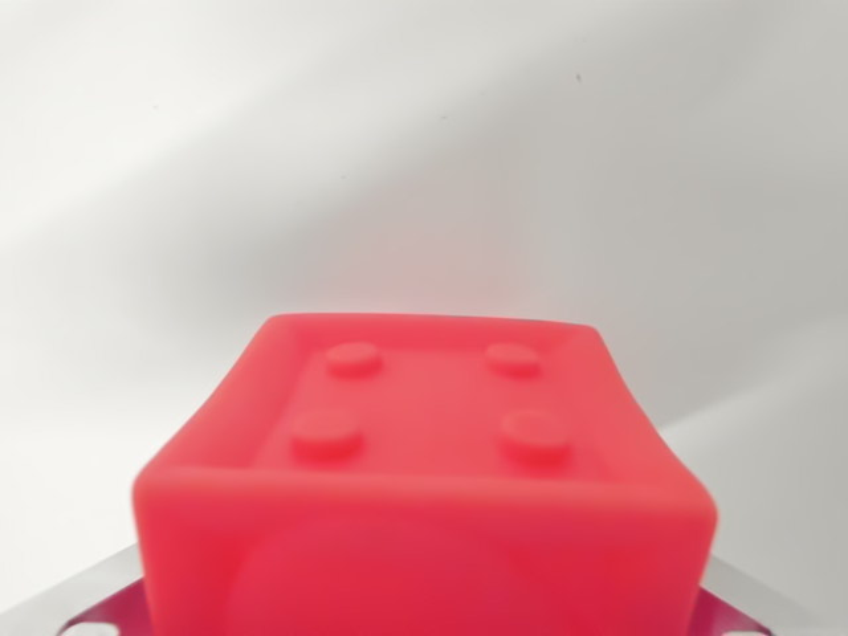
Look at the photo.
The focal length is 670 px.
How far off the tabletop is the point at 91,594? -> Its height is 64 mm.
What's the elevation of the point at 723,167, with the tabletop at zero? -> Its height is 0 mm.
